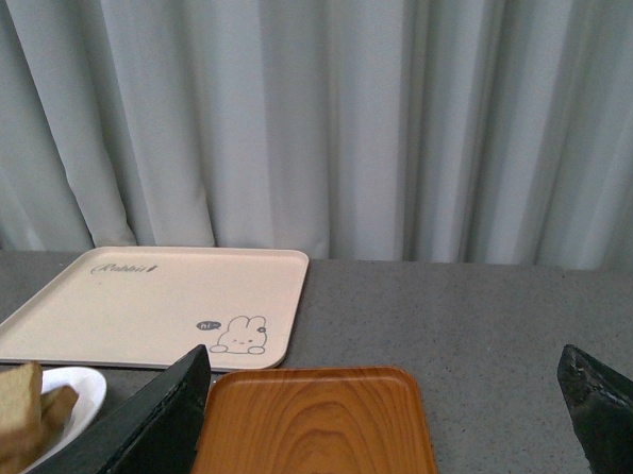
Operator: From the tips of the fingers, how far forward along the approach axis is the plate at (88, 382)?
Robot: Depth-wise, along the approach, the plate at (88, 382) lies in front of the fingers by 23 centimetres.
Operator: Can you see if the plate at (88, 382) is left of the fingertips? Yes or no?
Robot: Yes.
Operator: camera image wise should i go up or down to be aiming at the plate at (88, 382)
Robot: Per the wrist feed, pointing the jaws at the plate at (88, 382) needs a move down.
